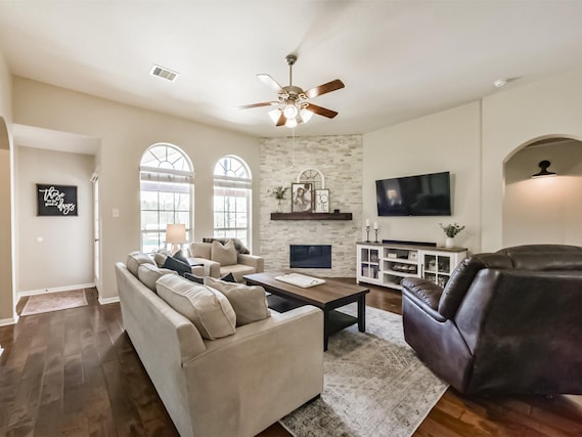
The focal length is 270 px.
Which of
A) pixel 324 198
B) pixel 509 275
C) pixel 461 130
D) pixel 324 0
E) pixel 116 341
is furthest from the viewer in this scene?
pixel 324 198

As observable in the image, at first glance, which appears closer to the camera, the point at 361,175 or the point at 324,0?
the point at 324,0

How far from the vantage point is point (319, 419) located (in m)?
1.72

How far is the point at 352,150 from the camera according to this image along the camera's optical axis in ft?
19.4

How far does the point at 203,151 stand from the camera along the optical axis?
5016 mm

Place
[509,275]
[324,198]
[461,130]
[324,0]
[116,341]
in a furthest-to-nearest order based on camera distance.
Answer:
[324,198] → [461,130] → [116,341] → [324,0] → [509,275]

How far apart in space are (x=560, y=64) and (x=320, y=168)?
3.70 m

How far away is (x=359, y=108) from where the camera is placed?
4518 mm

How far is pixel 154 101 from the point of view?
4051 millimetres

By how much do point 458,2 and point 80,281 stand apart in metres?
6.46

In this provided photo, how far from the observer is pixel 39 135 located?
3.69 metres

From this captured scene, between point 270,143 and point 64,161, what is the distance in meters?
3.84

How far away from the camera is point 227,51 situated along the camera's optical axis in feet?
9.38

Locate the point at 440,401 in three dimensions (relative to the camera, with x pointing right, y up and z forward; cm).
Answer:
(104, -128, 193)

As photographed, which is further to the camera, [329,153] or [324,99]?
[329,153]

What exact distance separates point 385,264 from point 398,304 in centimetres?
111

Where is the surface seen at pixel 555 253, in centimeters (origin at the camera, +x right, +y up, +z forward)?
(162, -21, 172)

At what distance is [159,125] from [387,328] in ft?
15.1

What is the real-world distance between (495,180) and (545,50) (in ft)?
5.57

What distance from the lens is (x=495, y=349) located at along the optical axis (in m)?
1.78

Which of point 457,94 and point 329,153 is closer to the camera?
point 457,94

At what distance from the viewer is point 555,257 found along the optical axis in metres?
1.69

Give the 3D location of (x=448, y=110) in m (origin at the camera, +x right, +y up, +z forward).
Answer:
(2.63, 1.82, 4.64)
